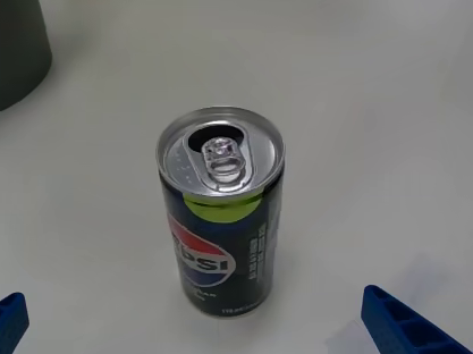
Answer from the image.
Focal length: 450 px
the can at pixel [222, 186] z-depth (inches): 6.8
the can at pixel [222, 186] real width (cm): 4.9
